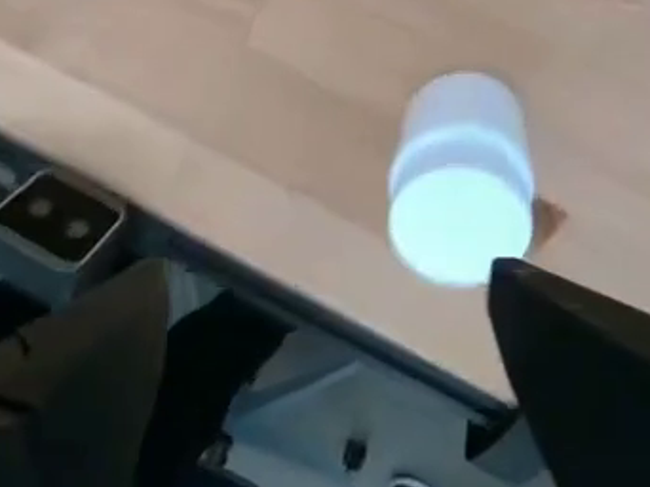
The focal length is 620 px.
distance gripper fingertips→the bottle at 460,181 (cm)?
5.7
